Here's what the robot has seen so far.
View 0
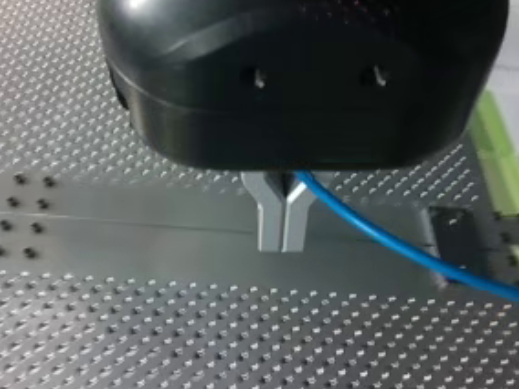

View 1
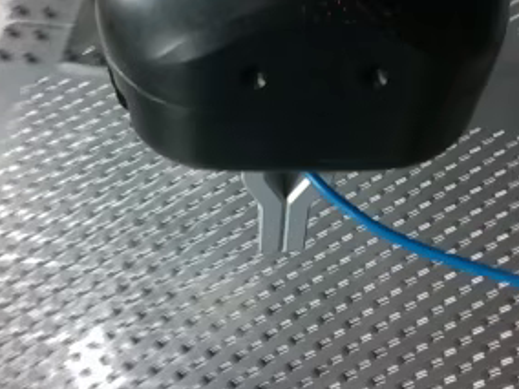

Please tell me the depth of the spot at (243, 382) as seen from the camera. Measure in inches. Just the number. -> 15.7
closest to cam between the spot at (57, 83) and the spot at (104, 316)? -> spot at (104, 316)
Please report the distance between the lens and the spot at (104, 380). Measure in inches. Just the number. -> 15.8
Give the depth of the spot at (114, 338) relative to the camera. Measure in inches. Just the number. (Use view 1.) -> 16.4
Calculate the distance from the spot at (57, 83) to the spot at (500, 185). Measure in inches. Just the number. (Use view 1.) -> 16.1
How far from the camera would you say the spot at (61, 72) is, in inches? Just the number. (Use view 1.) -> 21.2
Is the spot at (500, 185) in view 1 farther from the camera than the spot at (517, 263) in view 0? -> Nope.
